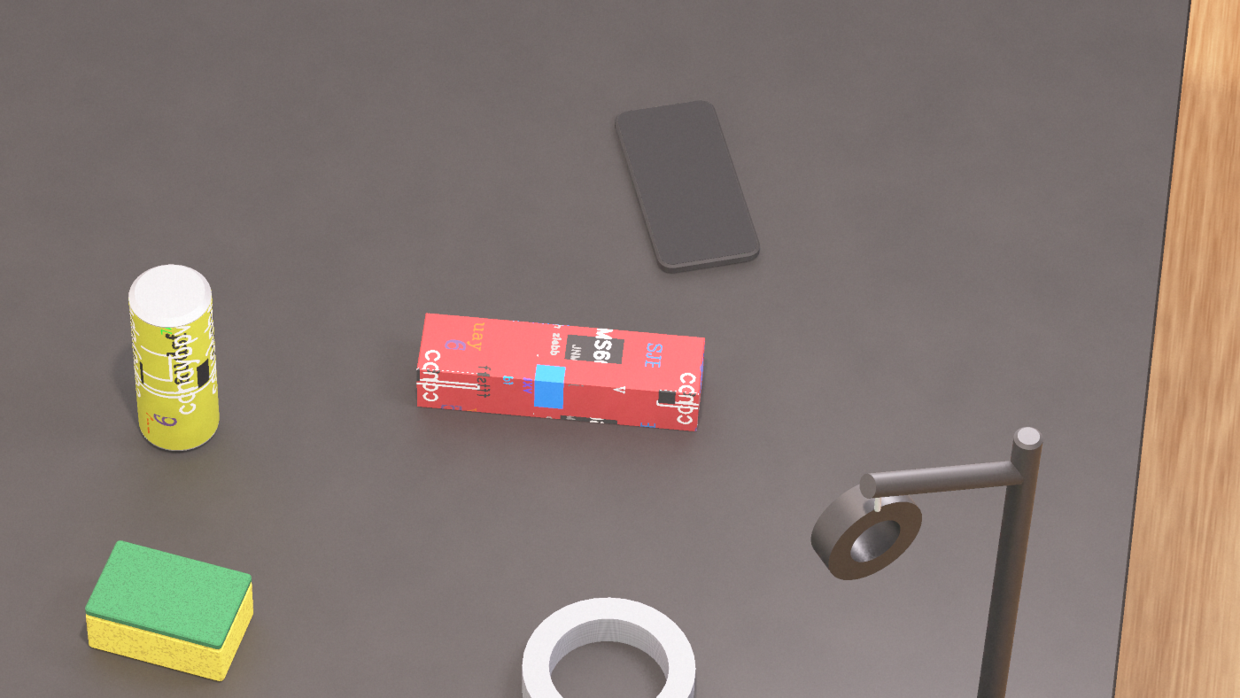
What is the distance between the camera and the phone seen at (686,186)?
10.7 ft
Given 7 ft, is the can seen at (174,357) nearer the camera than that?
No
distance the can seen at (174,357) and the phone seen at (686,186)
1.4 ft
